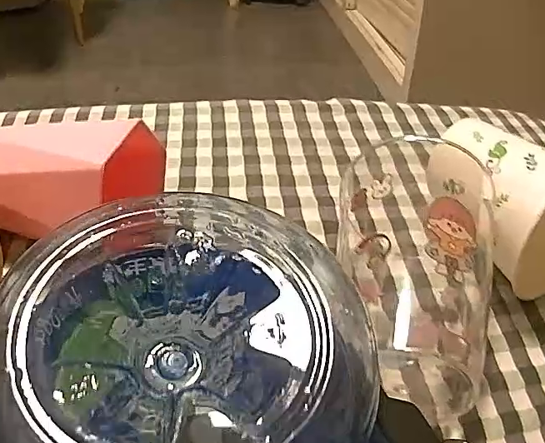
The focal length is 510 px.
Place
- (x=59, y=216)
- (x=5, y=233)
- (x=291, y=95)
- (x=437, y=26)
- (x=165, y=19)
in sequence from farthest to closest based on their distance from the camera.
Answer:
1. (x=165, y=19)
2. (x=291, y=95)
3. (x=437, y=26)
4. (x=5, y=233)
5. (x=59, y=216)

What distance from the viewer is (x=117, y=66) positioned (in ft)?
5.381

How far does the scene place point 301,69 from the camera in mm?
1685

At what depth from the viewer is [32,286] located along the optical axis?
0.082m

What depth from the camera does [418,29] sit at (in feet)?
3.808

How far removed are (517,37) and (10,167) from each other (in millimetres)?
1325

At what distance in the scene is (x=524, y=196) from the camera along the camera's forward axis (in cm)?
20.9

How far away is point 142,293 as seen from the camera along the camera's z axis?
0.085 m

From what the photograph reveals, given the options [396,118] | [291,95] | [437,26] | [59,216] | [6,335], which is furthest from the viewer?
[291,95]

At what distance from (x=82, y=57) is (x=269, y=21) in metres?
0.792

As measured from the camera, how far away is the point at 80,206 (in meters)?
0.196

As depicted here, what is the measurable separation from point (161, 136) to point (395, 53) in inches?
53.05

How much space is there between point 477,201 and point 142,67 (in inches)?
63.59

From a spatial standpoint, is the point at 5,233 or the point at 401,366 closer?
the point at 401,366

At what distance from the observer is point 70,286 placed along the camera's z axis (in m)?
0.083

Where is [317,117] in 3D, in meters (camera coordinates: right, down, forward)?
(0.032, -0.071, 0.351)

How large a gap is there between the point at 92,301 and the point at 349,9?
2015mm

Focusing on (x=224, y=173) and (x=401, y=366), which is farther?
(x=224, y=173)

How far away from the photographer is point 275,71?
1.656 meters

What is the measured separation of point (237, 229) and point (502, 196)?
16.8cm

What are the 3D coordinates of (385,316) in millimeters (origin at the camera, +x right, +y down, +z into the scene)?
(37, 30, 163)

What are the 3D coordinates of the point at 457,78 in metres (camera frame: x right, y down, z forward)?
(0.496, -0.366, 1.255)

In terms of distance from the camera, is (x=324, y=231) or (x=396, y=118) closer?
(x=324, y=231)
